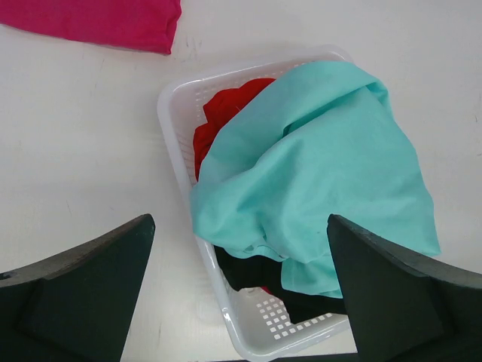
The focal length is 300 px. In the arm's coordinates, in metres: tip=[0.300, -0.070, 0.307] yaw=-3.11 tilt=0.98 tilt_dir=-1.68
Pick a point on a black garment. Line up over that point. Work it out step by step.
Black garment: at (256, 272)
Where the gripper would land: (212, 214)
Gap right in the image ≈ 0.070 m
Gap up in the image ≈ -0.080 m
Image right, in the arm's axes = (cos(yaw), sin(yaw)) = (cos(-3.11), sin(-3.11)) = (-1.000, -0.032)
Image up, in the arm's axes = (-sin(yaw), cos(yaw)) = (0.032, -1.000)
Move = gap right × image right + gap up × image up = 0.070 × (-1.000, -0.032) + (-0.080) × (0.032, -1.000) = (-0.073, 0.078) m
New position = tip + move = (0.300, -0.070) + (-0.073, 0.078) = (0.227, 0.008) m
Distance to move = √((-0.073)² + 0.078²) = 0.107 m
Lined up already (within 0.02 m)? 0.107 ≥ 0.02, so no
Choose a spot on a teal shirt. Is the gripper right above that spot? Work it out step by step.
Teal shirt: at (324, 158)
Where the gripper would land: (212, 214)
Gap right in the image ≈ 0.098 m
Gap up in the image ≈ 0.051 m
Image right, in the arm's axes = (cos(yaw), sin(yaw)) = (cos(-3.11), sin(-3.11)) = (-1.000, -0.032)
Image up, in the arm's axes = (-sin(yaw), cos(yaw)) = (0.032, -1.000)
Move = gap right × image right + gap up × image up = 0.098 × (-1.000, -0.032) + 0.051 × (0.032, -1.000) = (-0.096, -0.054) m
New position = tip + move = (0.300, -0.070) + (-0.096, -0.054) = (0.204, -0.124) m
Distance to move = √((-0.096)² + (-0.054)²) = 0.110 m
Lined up (within 0.02 m)? 0.110 ≥ 0.02, so no
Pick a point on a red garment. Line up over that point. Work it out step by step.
Red garment: at (227, 109)
Where the gripper would land: (212, 214)
Gap right in the image ≈ 0.020 m
Gap up in the image ≈ 0.120 m
Image right, in the arm's axes = (cos(yaw), sin(yaw)) = (cos(-3.11), sin(-3.11)) = (-1.000, -0.032)
Image up, in the arm's axes = (-sin(yaw), cos(yaw)) = (0.032, -1.000)
Move = gap right × image right + gap up × image up = 0.020 × (-1.000, -0.032) + 0.120 × (0.032, -1.000) = (-0.016, -0.121) m
New position = tip + move = (0.300, -0.070) + (-0.016, -0.121) = (0.284, -0.191) m
Distance to move = √((-0.016)² + (-0.121)²) = 0.122 m
Lined up already (within 0.02 m)? 0.122 ≥ 0.02, so no
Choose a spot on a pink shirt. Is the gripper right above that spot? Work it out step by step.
Pink shirt: at (106, 23)
Where the gripper would land: (212, 214)
Gap right in the image ≈ -0.136 m
Gap up in the image ≈ 0.257 m
Image right, in the arm's axes = (cos(yaw), sin(yaw)) = (cos(-3.11), sin(-3.11)) = (-1.000, -0.032)
Image up, in the arm's axes = (-sin(yaw), cos(yaw)) = (0.032, -1.000)
Move = gap right × image right + gap up × image up = -0.136 × (-1.000, -0.032) + 0.257 × (0.032, -1.000) = (0.144, -0.253) m
New position = tip + move = (0.300, -0.070) + (0.144, -0.253) = (0.444, -0.323) m
Distance to move = √(0.144² + (-0.253)²) = 0.291 m
Lined up (within 0.02 m)? 0.291 ≥ 0.02, so no
